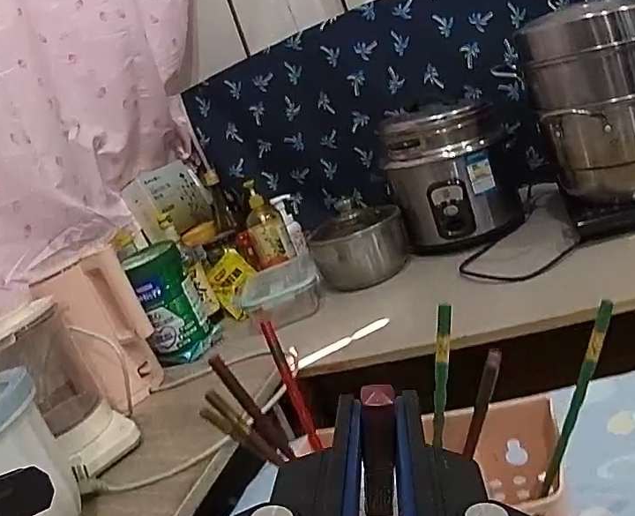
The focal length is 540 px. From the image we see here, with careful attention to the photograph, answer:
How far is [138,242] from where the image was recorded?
1.169m

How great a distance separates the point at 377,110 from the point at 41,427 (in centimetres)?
98.7

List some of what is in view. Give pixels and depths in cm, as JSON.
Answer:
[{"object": "holder", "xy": [523, 467], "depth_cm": 35.2}]

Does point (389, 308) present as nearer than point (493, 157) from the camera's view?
Yes

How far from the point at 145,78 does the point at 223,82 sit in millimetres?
212

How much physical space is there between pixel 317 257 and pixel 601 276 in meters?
0.521

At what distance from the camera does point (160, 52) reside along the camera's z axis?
1.241 metres

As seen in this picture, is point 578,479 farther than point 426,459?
Yes

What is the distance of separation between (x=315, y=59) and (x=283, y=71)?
0.085m

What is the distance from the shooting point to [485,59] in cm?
109.1

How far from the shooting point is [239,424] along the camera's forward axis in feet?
1.154

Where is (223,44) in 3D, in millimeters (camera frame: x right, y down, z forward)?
(-261, -570, 1378)

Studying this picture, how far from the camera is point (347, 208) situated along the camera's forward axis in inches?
40.35

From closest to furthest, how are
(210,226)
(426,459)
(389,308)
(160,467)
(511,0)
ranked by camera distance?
(426,459) < (160,467) < (389,308) < (511,0) < (210,226)

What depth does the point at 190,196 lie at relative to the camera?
134.1 cm

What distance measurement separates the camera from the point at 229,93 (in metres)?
1.321

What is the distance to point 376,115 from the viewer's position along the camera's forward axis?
4.035ft

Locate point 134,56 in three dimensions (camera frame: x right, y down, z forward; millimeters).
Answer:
(-425, -457, 1140)
